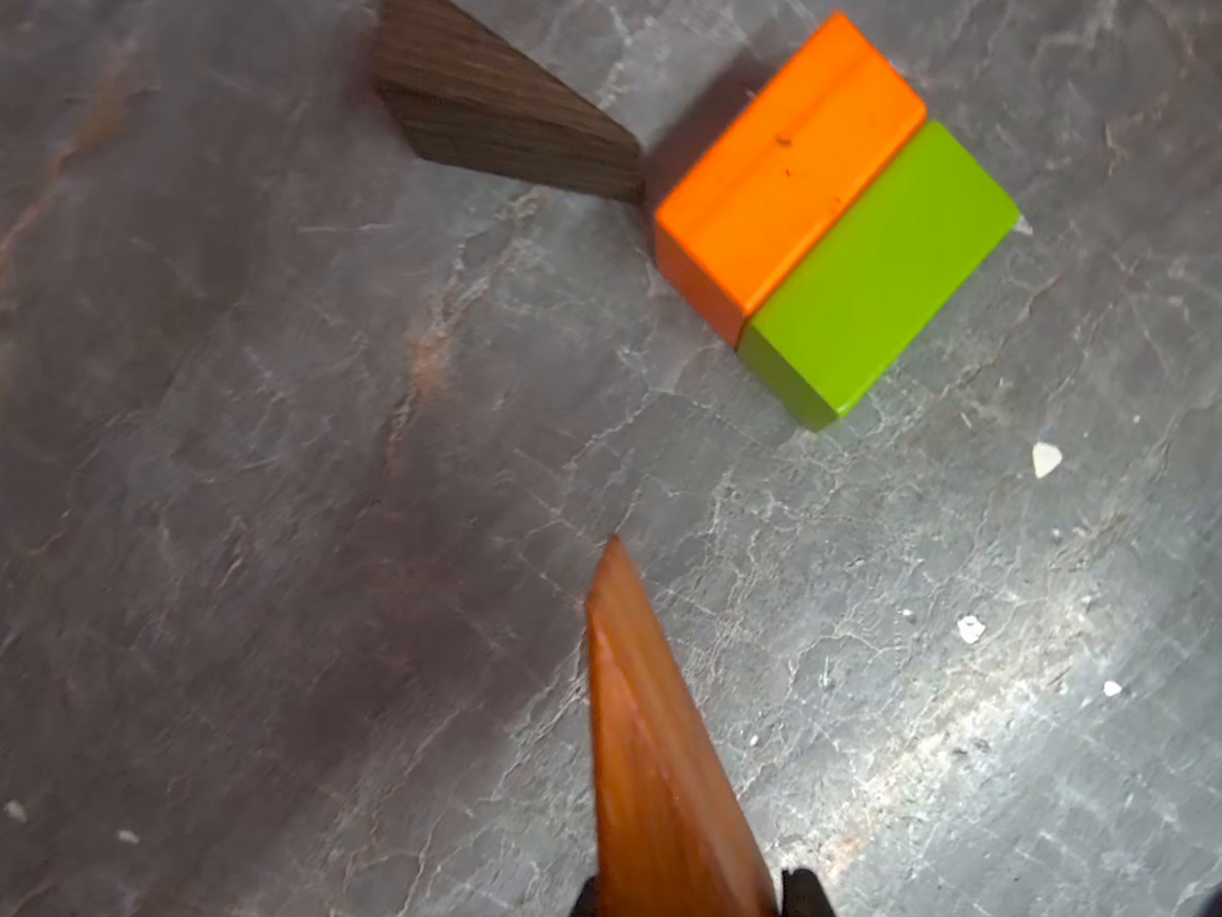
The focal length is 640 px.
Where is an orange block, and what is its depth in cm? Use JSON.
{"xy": [814, 139], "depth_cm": 14.1}
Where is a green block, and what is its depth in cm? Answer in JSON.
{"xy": [933, 213], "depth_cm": 14.3}
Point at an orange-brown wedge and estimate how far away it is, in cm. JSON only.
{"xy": [688, 913], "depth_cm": 7.0}
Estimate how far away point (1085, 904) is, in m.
0.181
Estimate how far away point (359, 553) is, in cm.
16.9
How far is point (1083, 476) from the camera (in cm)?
17.7
